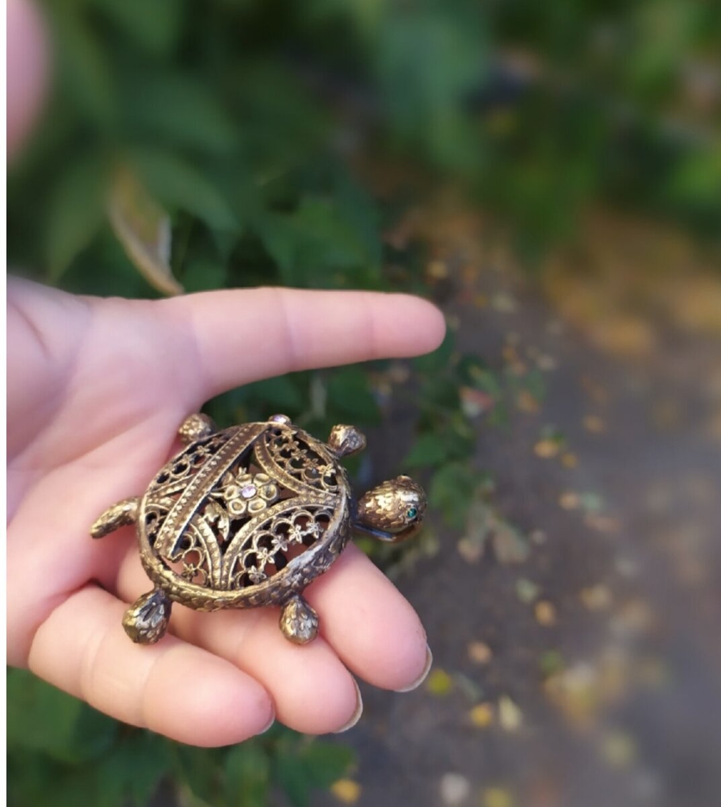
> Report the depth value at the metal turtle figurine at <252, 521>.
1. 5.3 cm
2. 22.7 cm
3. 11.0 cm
2.
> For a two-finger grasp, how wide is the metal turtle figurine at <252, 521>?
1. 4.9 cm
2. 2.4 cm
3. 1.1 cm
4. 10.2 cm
1.
